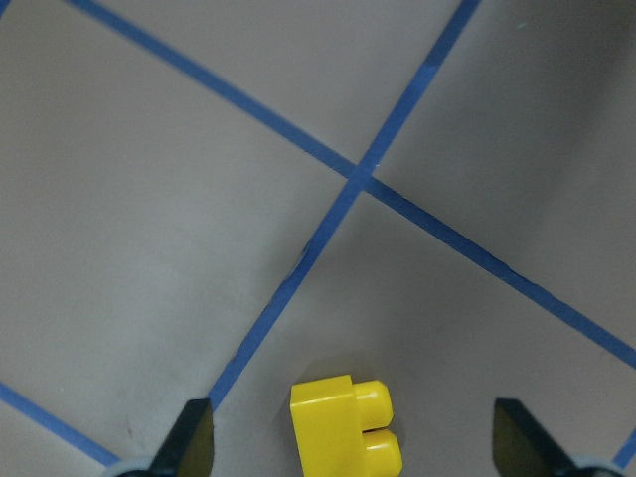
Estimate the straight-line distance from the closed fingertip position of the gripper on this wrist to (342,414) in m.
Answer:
0.109

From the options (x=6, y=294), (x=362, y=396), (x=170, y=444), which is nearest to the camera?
(x=170, y=444)

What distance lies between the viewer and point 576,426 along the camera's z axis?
294mm

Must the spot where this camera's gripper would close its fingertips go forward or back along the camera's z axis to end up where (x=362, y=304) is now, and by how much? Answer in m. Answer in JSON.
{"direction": "forward", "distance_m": 0.129}

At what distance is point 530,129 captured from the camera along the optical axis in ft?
0.925

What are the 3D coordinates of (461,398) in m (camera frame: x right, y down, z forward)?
(0.090, 0.101, 0.293)

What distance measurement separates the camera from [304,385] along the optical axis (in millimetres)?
280

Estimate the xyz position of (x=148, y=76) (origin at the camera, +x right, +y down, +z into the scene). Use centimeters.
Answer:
(-10.5, -10.0, 28.0)

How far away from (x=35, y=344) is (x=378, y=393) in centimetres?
21.5

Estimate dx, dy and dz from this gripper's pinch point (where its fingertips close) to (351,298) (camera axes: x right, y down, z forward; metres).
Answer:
(0.007, -0.021, 0.128)

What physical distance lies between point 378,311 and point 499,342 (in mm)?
79

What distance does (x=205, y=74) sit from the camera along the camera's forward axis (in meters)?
0.279

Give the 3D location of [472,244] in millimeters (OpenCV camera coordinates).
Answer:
(94, 3, 286)

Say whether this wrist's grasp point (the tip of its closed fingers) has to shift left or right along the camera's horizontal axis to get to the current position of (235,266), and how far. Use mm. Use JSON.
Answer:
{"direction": "left", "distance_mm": 66}

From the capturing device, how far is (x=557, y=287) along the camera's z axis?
0.945 ft

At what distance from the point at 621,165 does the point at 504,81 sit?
0.090m

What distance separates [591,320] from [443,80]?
0.176m

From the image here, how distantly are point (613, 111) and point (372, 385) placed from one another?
0.222 m

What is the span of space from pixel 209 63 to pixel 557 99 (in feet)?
0.701

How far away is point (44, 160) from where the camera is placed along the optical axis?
28.2 centimetres

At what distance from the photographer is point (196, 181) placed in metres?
0.284

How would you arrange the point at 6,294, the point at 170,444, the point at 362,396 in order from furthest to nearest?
the point at 6,294, the point at 362,396, the point at 170,444

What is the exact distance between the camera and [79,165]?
0.927 feet

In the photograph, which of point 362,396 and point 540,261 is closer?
point 362,396

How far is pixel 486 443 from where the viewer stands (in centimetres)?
29.5

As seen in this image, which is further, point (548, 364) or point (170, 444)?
point (548, 364)
